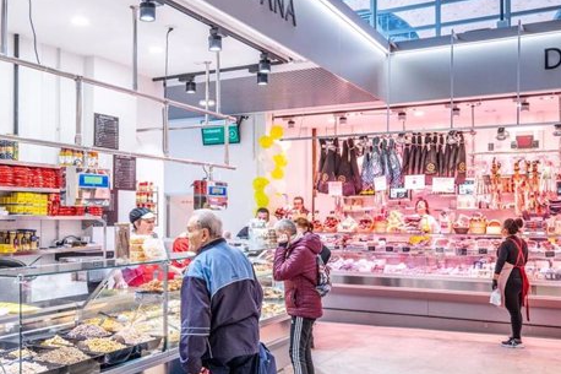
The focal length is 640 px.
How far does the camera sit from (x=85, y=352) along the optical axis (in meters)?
3.71

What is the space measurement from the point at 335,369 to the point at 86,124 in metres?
4.30

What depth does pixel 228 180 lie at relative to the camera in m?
11.7

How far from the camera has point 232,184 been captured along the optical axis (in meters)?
11.6

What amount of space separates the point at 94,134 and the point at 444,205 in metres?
7.04

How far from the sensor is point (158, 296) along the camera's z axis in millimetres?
4422

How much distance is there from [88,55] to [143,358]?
515cm

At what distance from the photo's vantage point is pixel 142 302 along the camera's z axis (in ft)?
14.5

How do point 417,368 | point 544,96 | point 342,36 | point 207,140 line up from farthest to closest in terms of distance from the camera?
point 207,140 → point 544,96 → point 342,36 → point 417,368

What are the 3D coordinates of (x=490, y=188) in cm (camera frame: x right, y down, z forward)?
(350, 2, 1089)

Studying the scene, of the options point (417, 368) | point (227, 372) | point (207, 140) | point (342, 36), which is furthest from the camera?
point (207, 140)

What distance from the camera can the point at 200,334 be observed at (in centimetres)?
336

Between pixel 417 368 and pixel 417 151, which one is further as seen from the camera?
pixel 417 151

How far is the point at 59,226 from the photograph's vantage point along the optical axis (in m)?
8.02

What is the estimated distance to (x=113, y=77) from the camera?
847cm

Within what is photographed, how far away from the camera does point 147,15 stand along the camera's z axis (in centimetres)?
537

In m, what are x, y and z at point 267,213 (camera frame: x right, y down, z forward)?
(-0.19, 0.39, 9.28)

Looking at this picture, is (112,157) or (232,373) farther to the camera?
(112,157)

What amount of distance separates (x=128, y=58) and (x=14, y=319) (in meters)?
5.12

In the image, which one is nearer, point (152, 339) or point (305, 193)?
point (152, 339)

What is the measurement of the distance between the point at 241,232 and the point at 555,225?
4.90 meters

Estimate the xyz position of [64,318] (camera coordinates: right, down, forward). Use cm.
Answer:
(-138, 84, 400)

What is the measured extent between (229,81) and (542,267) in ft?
16.4
